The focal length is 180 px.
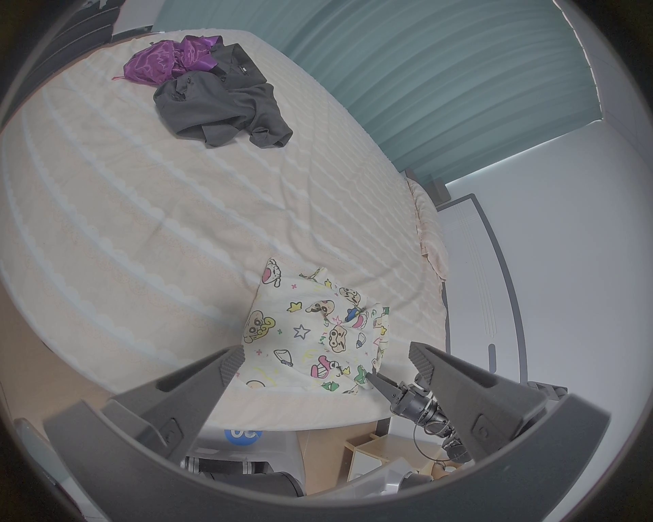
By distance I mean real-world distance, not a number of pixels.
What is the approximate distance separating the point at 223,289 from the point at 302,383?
18.4cm

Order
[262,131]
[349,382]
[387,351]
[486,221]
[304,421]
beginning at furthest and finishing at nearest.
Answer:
[486,221]
[387,351]
[262,131]
[349,382]
[304,421]

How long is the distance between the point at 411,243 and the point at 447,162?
1216 mm

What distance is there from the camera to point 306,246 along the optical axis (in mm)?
355

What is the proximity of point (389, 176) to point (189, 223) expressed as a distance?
41.71 inches

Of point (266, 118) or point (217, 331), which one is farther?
point (266, 118)

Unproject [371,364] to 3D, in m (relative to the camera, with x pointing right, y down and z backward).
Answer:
(0.096, 0.217, -0.333)

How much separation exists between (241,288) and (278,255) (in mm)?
89

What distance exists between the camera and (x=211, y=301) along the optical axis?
20.9 centimetres

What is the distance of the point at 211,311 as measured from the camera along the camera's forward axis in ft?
0.67

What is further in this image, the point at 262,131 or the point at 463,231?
the point at 463,231

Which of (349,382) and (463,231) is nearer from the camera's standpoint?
(349,382)

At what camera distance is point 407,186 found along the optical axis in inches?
46.59

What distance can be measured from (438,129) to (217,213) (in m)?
1.69

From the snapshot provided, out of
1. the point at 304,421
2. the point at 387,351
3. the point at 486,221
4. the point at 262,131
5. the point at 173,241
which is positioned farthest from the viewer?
the point at 486,221

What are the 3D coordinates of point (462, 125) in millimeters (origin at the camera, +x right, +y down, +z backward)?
(1106, -1101, -966)

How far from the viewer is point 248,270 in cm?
25.9

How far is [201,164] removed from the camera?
243 millimetres

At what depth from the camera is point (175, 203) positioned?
20.4 cm

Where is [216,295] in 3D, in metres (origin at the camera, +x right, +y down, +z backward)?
(-0.150, 0.047, -0.217)

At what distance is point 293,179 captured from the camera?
384 millimetres

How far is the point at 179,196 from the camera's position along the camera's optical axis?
8.23 inches

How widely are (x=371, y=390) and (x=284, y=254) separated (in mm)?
384
